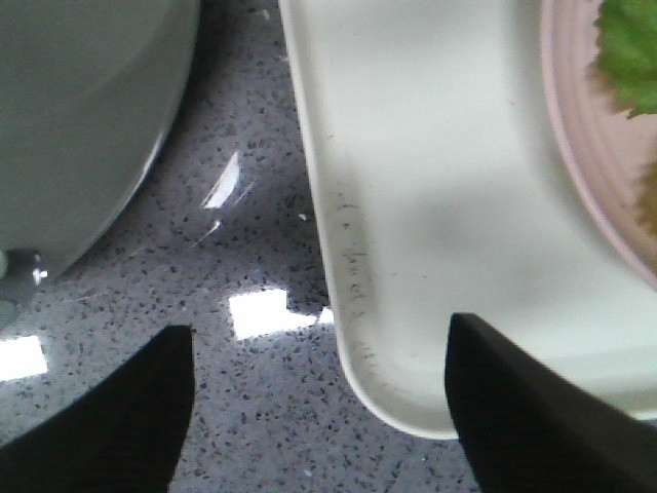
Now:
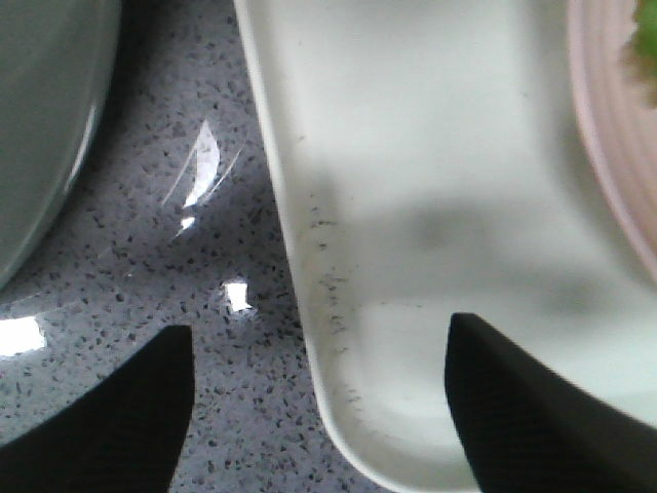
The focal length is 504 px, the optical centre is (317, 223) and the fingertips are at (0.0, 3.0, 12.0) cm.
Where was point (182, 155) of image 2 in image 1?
[232, 150]
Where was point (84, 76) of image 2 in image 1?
[164, 87]
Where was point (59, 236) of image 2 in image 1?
[126, 217]
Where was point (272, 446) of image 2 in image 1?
[297, 399]
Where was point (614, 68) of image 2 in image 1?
[581, 81]
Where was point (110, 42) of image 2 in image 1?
[186, 57]
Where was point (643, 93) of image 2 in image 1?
[604, 102]
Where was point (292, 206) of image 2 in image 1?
[322, 192]
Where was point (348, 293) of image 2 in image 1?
[365, 265]
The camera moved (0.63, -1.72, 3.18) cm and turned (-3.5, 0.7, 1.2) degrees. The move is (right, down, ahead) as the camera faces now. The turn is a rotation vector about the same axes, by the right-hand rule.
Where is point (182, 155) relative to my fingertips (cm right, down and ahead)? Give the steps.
Same point in image 1: (232, 150)
Lens distortion: small
Corrected for the turn = (232, 150) rotated by (3.5, -0.7, -1.2) degrees = (223, 120)
Parallax in x = 223 - 182 = 41 px
Pixels from centre = 223 - 317 = -94 px
Depth = (focal length * move right - pixels from centre * move ahead) / parallax = (504 * 0.63 - (-94) * 3.18) / 41 = (317.52 - (-298.92)) / 41 = 616.44 / 41 = 15.0 cm
Right of the camera = (x - centre x) * depth / focal length = (182 - 317) * 15.0 / 504 = -4.0 cm
Down from the camera = (y - centre y) * depth / focal length = (155 - 223) * 15.0 / 504 = -2.0 cm
Offset = (right, down, depth) - fingertips = (-4.0, -2.0, 15.0) - (0.0, 3.0, 12.0) = (-4.0, -5.0, 3.0) cm
Between the fingers? no
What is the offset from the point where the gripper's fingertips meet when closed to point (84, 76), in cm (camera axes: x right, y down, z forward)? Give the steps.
Same point in image 1: (164, 87)
Lens distortion: small
Corrected for the turn = (164, 87) rotated by (3.5, -0.7, -1.2) degrees = (151, 56)
Parallax in x = 151 - 84 = 67 px
Pixels from centre = 151 - 317 = -166 px
Depth = (focal length * move right - pixels from centre * move ahead) / parallax = (504 * 0.63 - (-166) * 3.18) / 67 = (317.52 - (-527.88)) / 67 = 845.4 / 67 = 12.6 cm
Right of the camera = (x - centre x) * depth / focal length = (84 - 317) * 12.6 / 504 = -5.8 cm
Down from the camera = (y - centre y) * depth / focal length = (76 - 223) * 12.6 / 504 = -3.7 cm
Offset = (right, down, depth) - fingertips = (-5.8, -3.7, 12.6) - (0.0, 3.0, 12.0) = (-5.8, -6.7, 0.6) cm
Between the fingers? no
